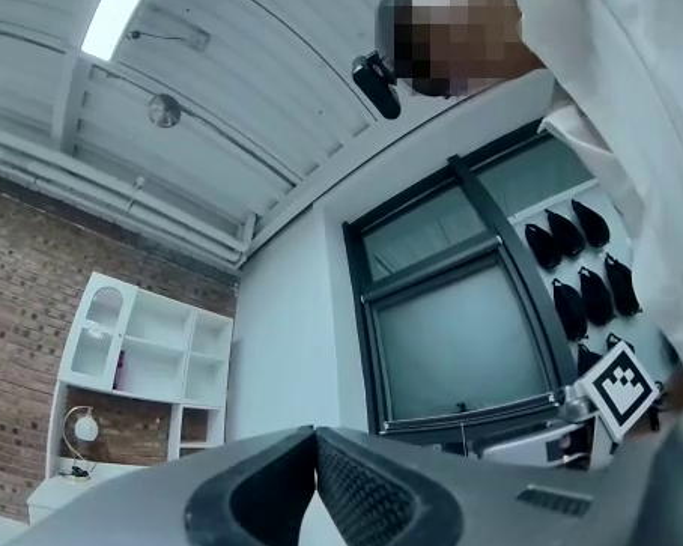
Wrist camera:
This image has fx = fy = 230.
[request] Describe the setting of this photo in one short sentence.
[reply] It is an indoor room with a brick wall, a white wall and a high ceiling with exposed pipes.
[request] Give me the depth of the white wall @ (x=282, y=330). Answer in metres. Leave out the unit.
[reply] 1.47
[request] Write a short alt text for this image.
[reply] Tilted gripper view of a room with person nearby
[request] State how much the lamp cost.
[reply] Can't tell its price from the photo
